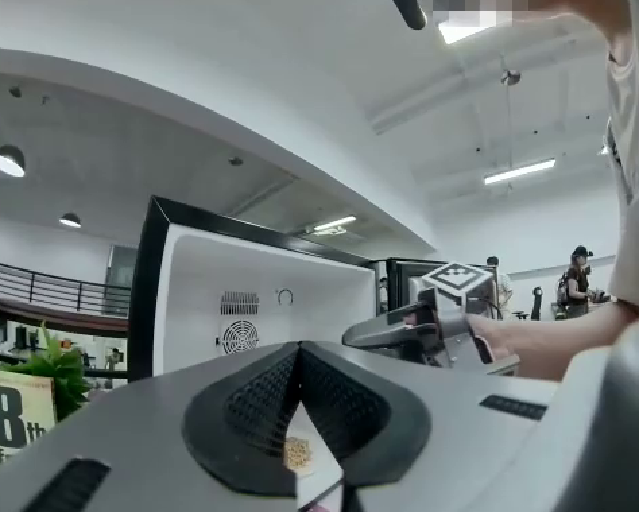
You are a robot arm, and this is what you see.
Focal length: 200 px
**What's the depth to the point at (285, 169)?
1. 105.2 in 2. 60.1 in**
2. 60.1 in

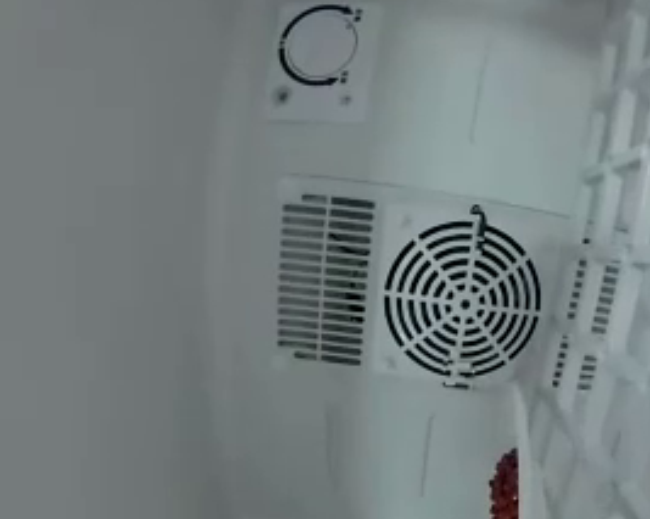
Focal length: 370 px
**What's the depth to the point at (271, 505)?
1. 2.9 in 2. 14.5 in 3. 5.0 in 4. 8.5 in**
4. 8.5 in

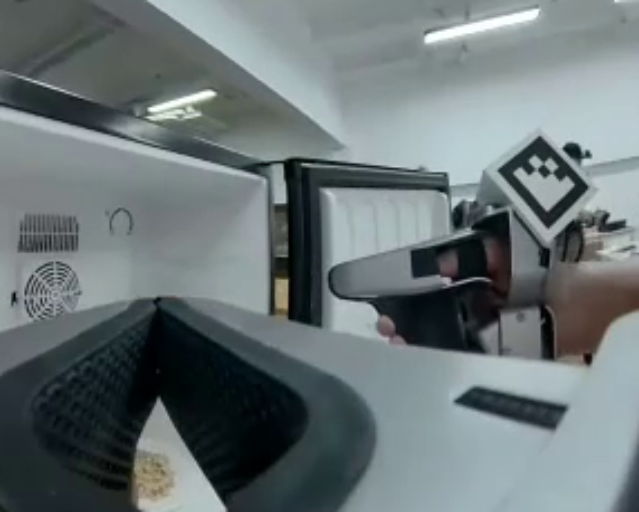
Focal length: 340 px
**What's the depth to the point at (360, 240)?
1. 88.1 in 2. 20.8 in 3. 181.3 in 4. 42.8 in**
2. 20.8 in

